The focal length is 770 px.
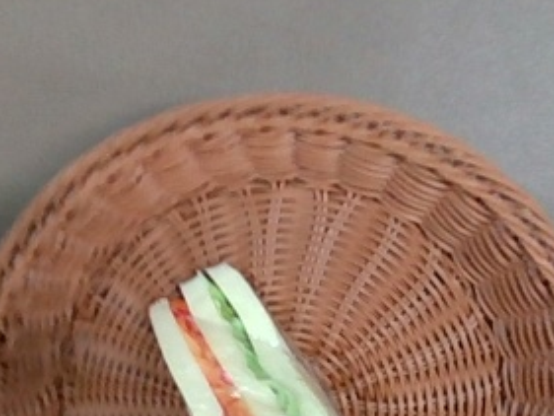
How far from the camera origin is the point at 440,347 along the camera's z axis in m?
0.37

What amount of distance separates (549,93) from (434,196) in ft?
0.27

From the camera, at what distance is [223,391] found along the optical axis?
30.7 centimetres

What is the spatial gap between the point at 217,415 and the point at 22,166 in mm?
168

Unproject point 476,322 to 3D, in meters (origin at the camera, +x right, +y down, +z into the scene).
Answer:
(0.095, 0.056, 0.375)

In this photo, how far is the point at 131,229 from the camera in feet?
1.21

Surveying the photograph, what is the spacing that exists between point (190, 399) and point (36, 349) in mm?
93

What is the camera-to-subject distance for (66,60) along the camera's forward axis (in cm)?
37.5

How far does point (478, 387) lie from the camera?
0.38 meters

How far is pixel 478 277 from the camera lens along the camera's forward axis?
14.48 inches

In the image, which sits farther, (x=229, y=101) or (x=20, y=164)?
(x=20, y=164)

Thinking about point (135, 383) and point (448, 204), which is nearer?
point (448, 204)

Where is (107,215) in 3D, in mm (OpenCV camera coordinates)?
(-79, 4, 350)

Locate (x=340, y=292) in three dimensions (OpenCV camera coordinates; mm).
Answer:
(30, 41, 372)

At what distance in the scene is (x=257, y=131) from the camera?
1.083 feet

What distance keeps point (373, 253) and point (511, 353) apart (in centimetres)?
8.0

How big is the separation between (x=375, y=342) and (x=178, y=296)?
9.8 centimetres

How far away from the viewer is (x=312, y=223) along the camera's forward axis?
37.0cm

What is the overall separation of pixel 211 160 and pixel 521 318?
158 millimetres

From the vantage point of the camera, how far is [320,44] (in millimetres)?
375
